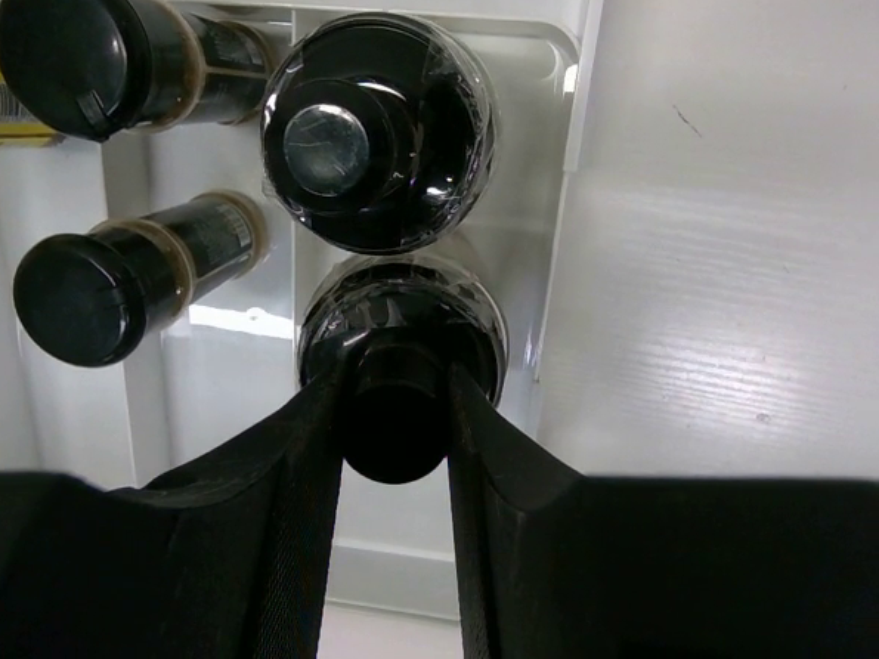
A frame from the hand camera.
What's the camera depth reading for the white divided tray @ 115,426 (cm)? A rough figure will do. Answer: 31 cm
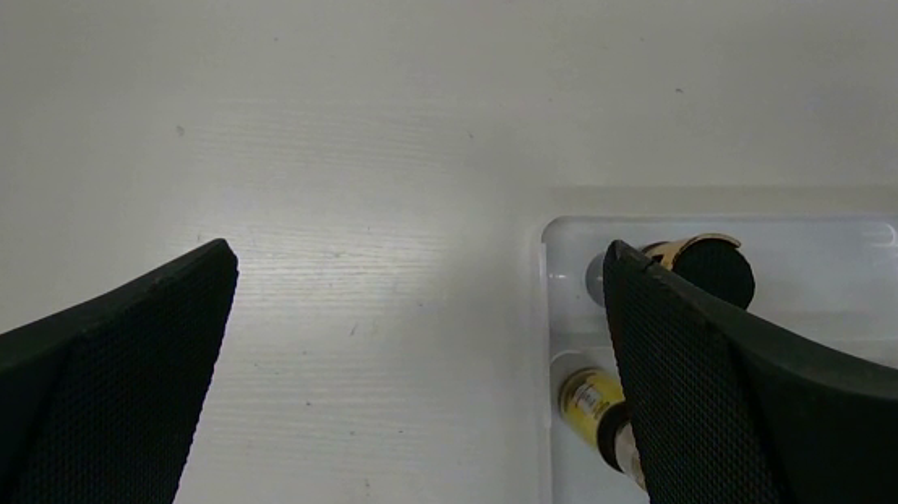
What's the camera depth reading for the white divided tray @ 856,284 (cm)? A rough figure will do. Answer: 45 cm
